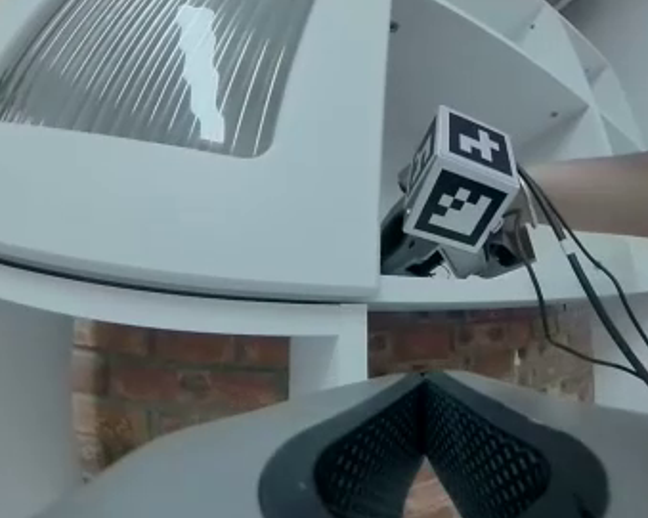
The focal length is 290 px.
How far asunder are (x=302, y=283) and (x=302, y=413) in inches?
2.31

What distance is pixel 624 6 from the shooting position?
0.467 m

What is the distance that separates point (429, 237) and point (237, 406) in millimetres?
377

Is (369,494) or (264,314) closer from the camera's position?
(369,494)

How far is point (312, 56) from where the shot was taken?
0.158 meters

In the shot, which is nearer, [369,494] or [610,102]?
[369,494]

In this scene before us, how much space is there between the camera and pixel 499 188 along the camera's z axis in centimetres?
15.7

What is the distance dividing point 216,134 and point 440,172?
0.128m

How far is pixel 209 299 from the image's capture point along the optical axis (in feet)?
0.454

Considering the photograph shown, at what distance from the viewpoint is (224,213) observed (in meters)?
0.132

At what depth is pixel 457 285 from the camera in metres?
0.173

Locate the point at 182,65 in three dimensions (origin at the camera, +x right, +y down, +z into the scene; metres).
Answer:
(-0.088, -0.105, 0.149)

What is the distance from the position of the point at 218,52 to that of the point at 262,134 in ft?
0.220

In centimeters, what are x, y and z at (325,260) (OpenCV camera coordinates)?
(0.1, 0.1, 13.7)

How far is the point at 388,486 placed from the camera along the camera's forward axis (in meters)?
0.084

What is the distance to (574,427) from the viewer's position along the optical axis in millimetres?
51

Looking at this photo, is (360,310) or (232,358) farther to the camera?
(232,358)
